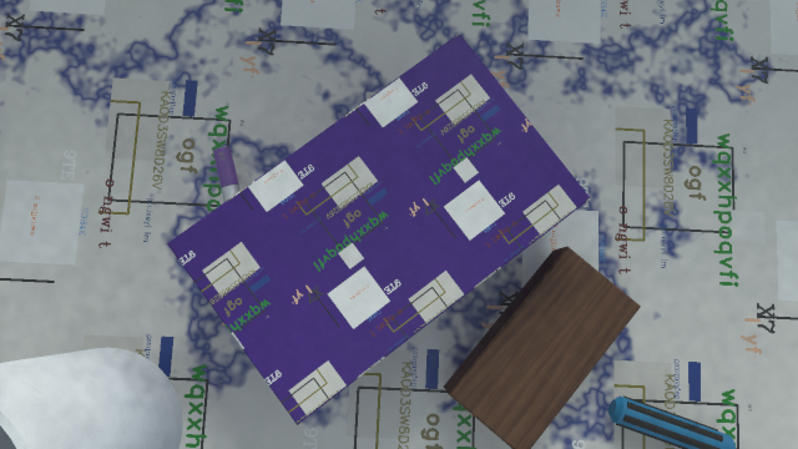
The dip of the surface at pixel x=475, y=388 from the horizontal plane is 0 deg.
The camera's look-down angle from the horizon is 83 deg.
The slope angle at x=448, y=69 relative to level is 0 deg.
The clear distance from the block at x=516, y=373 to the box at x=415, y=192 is 1.6 cm.
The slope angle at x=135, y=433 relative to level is 90 deg.
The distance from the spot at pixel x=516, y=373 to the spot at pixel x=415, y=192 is 11.5 cm.
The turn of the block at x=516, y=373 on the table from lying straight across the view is 50 deg.
